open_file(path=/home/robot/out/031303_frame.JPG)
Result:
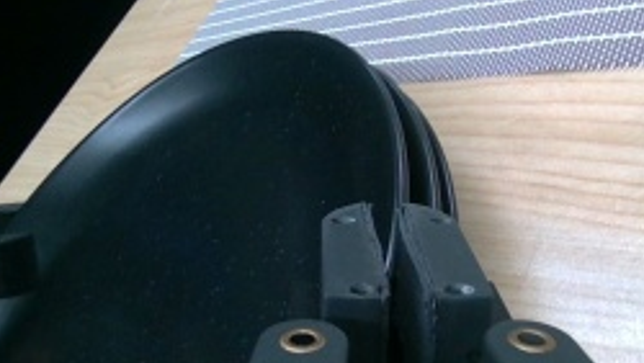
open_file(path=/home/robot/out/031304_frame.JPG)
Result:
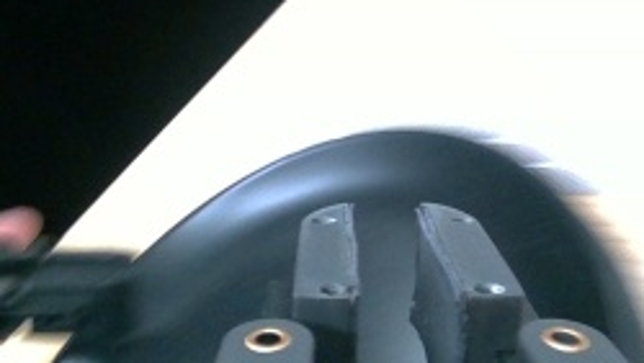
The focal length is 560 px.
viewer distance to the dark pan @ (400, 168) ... 227 mm.
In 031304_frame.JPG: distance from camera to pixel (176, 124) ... 496 mm.
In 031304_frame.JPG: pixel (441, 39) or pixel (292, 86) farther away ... Pixel (292, 86).
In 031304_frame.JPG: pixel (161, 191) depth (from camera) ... 415 mm.
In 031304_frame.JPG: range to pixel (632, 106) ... 217 mm.
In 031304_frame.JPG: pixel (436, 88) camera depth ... 306 mm.
